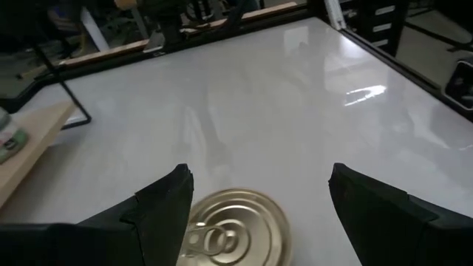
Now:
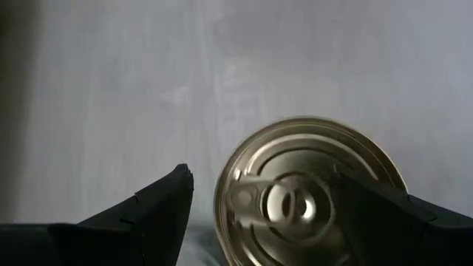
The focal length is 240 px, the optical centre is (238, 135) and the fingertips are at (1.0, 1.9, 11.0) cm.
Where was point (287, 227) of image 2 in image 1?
[219, 254]
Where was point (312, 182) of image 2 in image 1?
[238, 227]
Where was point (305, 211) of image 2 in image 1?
[231, 244]
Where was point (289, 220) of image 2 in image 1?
[220, 250]
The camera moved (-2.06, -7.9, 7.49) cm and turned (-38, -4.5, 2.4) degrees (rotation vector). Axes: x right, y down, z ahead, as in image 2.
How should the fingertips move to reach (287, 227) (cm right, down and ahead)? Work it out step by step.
Match in image 1: (219, 254)
Lens distortion: small
With the camera's turn undone = (219, 254) rotated by (38, 4.5, -2.4) degrees = (241, 86)
Disparity in y = 86 - 227 = -141 px
Pixels from centre = 86 - 135 = -49 px
Depth = (focal length · move down - pixels from centre · move ahead) / disparity = (240 · (-7.9) - (-49) · 7.49) / (-141) = (-1896 - (-367.01)) / (-141) = -1528.99 / (-141) = 10.8 cm
Right of the camera = (x - centre x) · depth / focal length = (287 - 238) · 10.8 / 240 = 2.2 cm
Down from the camera = (y - centre y) · depth / focal length = (227 - 135) · 10.8 / 240 = 4.1 cm
From the fingertips = (right, down, depth) - fingertips = (2.2, 4.1, 10.8) - (1.0, 1.9, 11.0) = (1.2, 2.2, -0.2) cm
Would closing now pinch that exact spot? no
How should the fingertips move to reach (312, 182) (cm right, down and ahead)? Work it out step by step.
Match in image 1: (238, 227)
Lens distortion: small
With the camera's turn undone = (238, 227) rotated by (38, 4.5, -2.4) degrees = (258, 61)
Disparity in y = 61 - 182 = -121 px
Pixels from centre = 61 - 135 = -74 px
Depth = (focal length · move down - pixels from centre · move ahead) / disparity = (240 · (-7.9) - (-74) · 7.49) / (-121) = (-1896 - (-554.26)) / (-121) = -1341.74 / (-121) = 11.1 cm
Right of the camera = (x - centre x) · depth / focal length = (312 - 238) · 11.1 / 240 = 3.4 cm
Down from the camera = (y - centre y) · depth / focal length = (182 - 135) · 11.1 / 240 = 2.2 cm
From the fingertips = (right, down, depth) - fingertips = (3.4, 2.2, 11.1) - (1.0, 1.9, 11.0) = (2.4, 0.3, 0.1) cm
Would closing now pinch that exact spot? maybe
